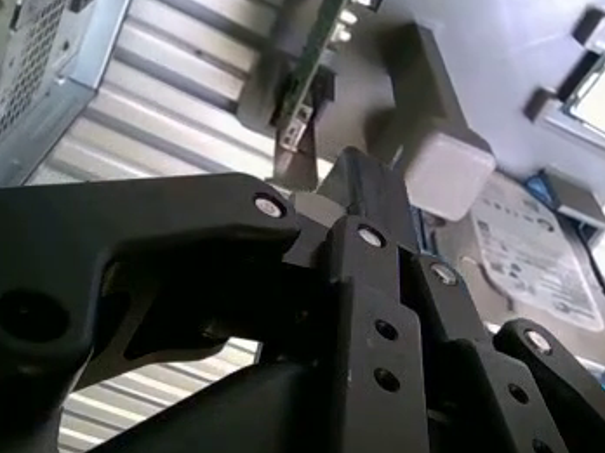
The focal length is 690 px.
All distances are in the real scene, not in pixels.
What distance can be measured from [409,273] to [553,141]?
0.278 metres

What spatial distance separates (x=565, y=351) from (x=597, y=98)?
0.266 metres

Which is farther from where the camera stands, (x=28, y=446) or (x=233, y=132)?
(x=233, y=132)

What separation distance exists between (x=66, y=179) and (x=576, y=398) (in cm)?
35.2

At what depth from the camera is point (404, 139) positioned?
0.832ft

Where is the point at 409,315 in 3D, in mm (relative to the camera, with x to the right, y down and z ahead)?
(15, 13, 98)

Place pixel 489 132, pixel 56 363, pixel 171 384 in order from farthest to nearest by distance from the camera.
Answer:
1. pixel 171 384
2. pixel 489 132
3. pixel 56 363

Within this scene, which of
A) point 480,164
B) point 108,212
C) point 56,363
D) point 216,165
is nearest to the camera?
point 56,363

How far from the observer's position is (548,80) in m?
0.352

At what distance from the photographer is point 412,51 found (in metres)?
0.321

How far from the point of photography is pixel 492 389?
90 millimetres

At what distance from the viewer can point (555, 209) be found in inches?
14.05

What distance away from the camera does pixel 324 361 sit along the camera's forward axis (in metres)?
0.088

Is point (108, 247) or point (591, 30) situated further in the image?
point (591, 30)

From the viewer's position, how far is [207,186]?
0.114 meters

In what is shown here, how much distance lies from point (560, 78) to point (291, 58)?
0.463ft

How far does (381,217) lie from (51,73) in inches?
8.91

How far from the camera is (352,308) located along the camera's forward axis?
0.092 m

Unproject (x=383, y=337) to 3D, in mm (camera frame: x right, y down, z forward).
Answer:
(11, 14, 89)

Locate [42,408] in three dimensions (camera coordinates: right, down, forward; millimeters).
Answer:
(-26, 18, 70)

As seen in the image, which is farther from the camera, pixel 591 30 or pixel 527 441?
pixel 591 30

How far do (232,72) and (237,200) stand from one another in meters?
0.263

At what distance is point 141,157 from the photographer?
1.294ft
